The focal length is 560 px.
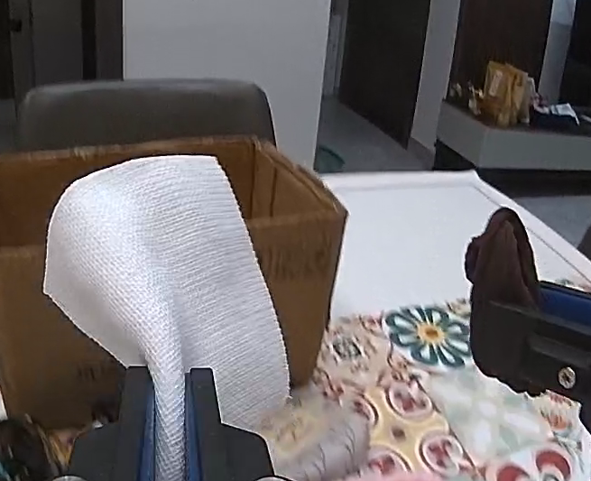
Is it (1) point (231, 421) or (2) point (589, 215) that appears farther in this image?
(2) point (589, 215)

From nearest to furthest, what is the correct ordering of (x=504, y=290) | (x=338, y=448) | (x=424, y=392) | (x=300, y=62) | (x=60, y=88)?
(x=504, y=290) < (x=338, y=448) < (x=424, y=392) < (x=60, y=88) < (x=300, y=62)

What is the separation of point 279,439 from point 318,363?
77mm

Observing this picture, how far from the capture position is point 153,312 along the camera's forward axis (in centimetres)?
11.9

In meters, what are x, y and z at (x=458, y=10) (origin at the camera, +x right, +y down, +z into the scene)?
(0.868, -1.128, 2.548)

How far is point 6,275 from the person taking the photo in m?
0.27

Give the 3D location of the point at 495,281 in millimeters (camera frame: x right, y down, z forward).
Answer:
(58, 11, 153)

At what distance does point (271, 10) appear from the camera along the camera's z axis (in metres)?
1.45

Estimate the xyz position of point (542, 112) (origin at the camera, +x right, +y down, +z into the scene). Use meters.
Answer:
(1.288, -0.632, 2.588)

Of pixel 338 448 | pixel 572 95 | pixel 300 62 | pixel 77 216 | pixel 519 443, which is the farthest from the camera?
pixel 572 95

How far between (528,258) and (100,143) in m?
0.67

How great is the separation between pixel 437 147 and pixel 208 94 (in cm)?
227.6

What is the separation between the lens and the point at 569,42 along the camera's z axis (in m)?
2.82

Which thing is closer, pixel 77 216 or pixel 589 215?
pixel 77 216

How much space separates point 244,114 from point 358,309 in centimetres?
38.2

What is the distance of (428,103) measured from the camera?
290.5 centimetres

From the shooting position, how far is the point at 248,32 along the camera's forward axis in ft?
4.79

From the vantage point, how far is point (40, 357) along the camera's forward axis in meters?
0.30

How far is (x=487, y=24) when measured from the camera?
8.499 feet

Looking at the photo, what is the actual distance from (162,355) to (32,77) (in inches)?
65.96

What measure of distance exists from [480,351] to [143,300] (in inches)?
3.76

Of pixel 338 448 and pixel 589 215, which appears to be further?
pixel 589 215

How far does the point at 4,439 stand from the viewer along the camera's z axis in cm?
28.8
